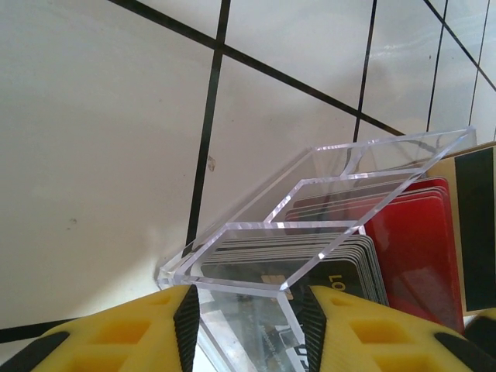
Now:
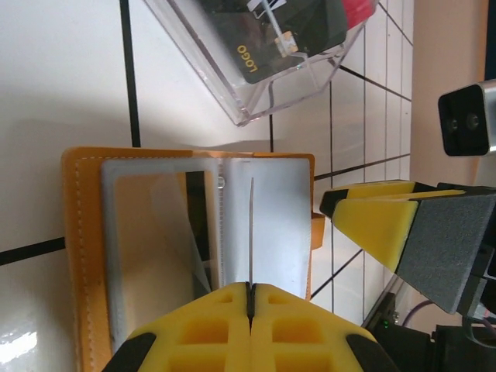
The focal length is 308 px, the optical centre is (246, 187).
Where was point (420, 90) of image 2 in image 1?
out of view
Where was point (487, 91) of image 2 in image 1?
out of view
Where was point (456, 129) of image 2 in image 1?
out of view
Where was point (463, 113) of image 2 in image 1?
out of view
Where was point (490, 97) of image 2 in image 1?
out of view
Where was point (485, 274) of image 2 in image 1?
out of view
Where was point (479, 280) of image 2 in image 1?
out of view
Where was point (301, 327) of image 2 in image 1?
on the gripper
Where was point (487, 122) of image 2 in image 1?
out of view
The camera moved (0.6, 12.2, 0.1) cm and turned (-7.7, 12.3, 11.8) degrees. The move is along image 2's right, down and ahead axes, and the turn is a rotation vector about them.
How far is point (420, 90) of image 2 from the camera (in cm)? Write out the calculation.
In image 1: out of view, so can't triangulate
Depth ≈ 60.5 cm
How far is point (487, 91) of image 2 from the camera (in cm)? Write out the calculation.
In image 1: out of view, so can't triangulate
Depth ≈ 16.7 cm
